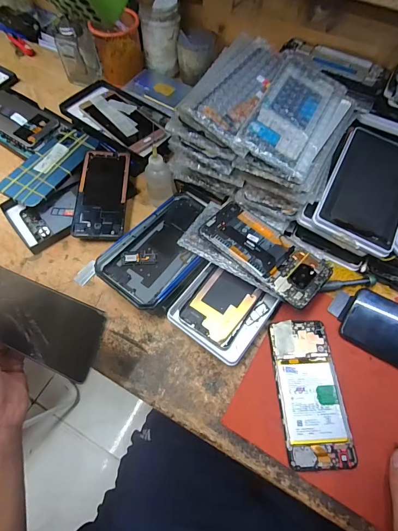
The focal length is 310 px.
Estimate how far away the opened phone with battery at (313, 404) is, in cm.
35.0
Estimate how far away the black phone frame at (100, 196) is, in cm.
46.9
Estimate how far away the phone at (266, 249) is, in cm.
40.1
